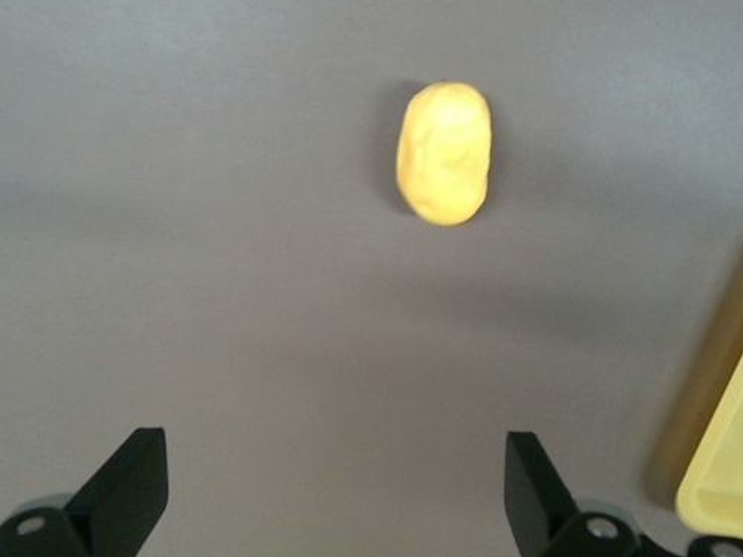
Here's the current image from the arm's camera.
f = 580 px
### Estimate the camera-relative 3D coordinates of the potato. Units: cm. Axes: x forward, y left, z up.
[35.3, -4.5, 5.9]

